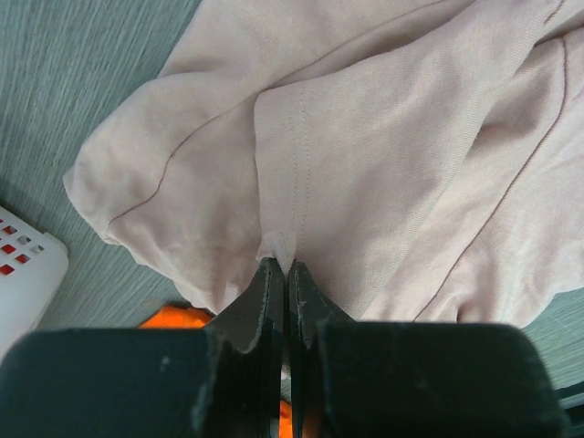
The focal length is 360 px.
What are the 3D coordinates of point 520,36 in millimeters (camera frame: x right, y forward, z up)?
(86, 133, 70)

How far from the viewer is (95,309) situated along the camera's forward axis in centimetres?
30.5

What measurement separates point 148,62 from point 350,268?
0.474 ft

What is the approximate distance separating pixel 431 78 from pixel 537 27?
4.0 cm

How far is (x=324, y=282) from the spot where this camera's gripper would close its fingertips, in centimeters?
2.1

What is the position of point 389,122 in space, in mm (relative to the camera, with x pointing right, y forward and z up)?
(41, 153, 42)

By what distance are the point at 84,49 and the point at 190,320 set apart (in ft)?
0.604

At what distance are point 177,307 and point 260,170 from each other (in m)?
0.157

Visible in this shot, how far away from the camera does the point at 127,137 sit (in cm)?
18.6

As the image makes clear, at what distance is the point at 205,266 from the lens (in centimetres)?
20.9

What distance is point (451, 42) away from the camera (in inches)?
5.43

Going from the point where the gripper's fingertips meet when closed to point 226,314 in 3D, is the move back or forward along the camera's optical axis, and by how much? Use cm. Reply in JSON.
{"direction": "back", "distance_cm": 6.3}

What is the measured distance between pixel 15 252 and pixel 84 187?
0.268 feet

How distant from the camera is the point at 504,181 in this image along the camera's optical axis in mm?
167

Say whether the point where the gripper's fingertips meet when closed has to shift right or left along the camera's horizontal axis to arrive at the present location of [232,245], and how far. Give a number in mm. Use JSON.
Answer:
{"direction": "left", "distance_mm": 32}

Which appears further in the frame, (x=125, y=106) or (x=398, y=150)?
(x=125, y=106)

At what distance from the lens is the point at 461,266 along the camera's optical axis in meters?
0.197

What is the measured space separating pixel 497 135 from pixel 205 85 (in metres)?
0.135

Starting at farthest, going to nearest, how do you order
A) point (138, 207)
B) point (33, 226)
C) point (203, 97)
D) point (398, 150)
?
1. point (33, 226)
2. point (138, 207)
3. point (203, 97)
4. point (398, 150)

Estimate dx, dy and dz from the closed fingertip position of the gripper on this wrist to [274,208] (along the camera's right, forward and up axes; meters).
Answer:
(-0.006, 0.028, 0.024)

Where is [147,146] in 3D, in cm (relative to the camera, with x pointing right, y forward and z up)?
(-7.7, 18.9, 4.0)

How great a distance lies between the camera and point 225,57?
0.542ft

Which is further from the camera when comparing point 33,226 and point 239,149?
point 33,226

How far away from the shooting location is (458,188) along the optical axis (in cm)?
17.2

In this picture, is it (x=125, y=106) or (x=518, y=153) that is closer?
(x=518, y=153)

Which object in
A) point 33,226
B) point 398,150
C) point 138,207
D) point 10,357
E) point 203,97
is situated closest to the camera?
point 10,357

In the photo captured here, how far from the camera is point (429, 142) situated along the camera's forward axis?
14.8 centimetres
